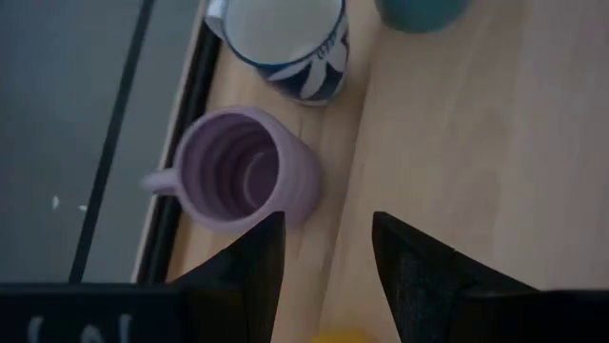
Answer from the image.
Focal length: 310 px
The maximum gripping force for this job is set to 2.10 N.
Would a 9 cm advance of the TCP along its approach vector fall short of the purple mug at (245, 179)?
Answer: yes
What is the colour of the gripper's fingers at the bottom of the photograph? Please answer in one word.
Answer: Black
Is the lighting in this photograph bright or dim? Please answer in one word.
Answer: Dim
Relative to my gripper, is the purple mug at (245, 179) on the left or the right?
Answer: left
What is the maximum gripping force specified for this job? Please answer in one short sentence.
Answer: The maximum gripping force is 2.10 N.
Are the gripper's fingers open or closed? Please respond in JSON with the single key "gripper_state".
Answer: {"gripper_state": "open"}
